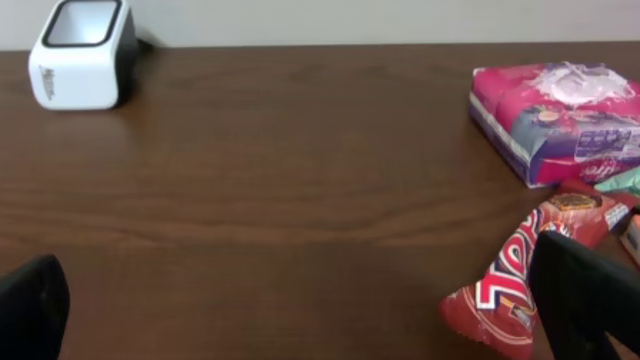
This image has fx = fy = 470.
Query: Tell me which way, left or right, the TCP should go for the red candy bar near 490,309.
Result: To grasp the red candy bar near 490,309, the jaws have to slide right.
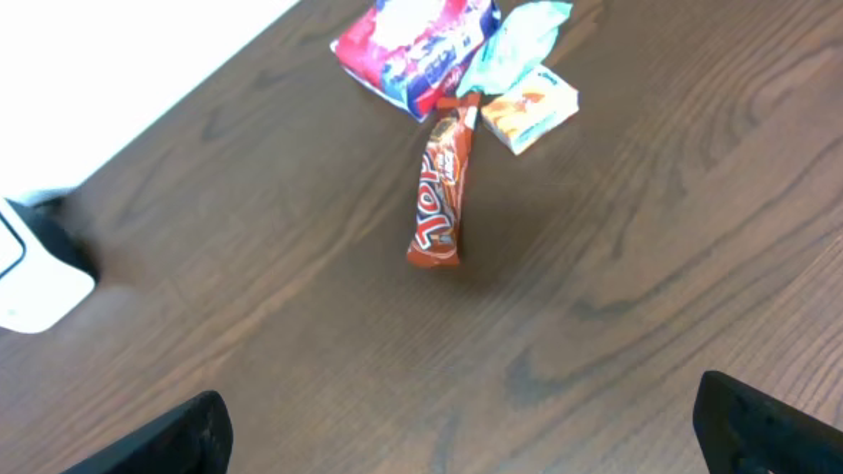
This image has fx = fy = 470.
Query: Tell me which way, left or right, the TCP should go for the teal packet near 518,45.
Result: To grasp the teal packet near 518,45, the jaws have to slide right.
